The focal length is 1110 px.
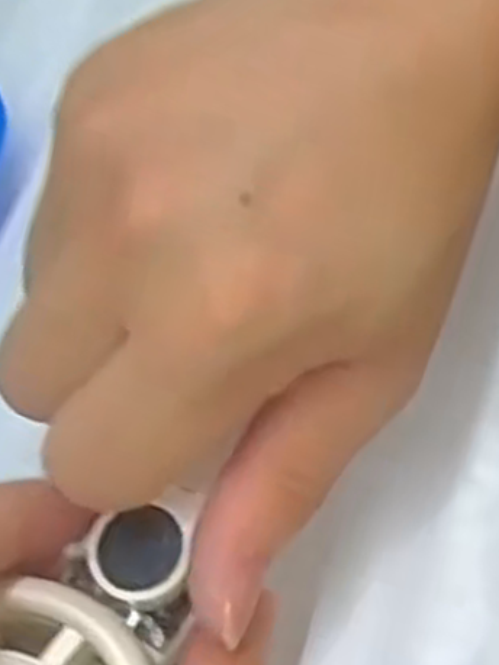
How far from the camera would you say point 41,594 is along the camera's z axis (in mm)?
203

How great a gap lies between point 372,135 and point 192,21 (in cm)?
4.2

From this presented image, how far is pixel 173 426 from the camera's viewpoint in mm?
186

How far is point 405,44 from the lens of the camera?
197 mm

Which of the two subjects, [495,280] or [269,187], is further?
[495,280]

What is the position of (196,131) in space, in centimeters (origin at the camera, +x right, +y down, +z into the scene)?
(-0.9, -3.4, 18.4)

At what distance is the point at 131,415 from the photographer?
18.6cm

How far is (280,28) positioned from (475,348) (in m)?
0.108

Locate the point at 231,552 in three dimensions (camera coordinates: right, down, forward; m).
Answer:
(-0.003, 0.038, 0.199)

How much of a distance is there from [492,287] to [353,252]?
10.5 cm

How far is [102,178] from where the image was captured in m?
0.184

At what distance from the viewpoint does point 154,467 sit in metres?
0.191

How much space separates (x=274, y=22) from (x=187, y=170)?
0.127ft

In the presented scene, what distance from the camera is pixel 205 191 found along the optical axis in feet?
0.587

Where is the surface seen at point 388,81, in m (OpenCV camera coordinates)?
(0.025, -0.045, 0.195)

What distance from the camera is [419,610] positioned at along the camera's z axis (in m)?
0.251

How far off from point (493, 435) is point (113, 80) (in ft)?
0.419

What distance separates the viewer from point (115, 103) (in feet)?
0.621

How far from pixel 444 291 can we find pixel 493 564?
0.270 feet
